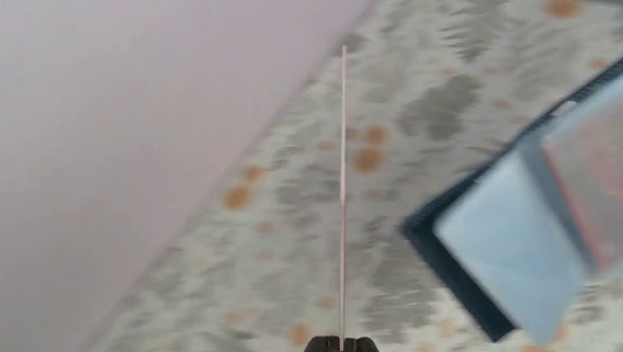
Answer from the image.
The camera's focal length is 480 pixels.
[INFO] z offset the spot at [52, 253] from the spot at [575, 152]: 261 mm
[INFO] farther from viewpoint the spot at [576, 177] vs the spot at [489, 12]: The spot at [489, 12]
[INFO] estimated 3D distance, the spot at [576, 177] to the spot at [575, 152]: 13 mm
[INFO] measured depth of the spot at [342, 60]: 683 mm
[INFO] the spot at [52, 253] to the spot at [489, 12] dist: 655 mm
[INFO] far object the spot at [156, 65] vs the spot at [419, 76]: The spot at [419, 76]
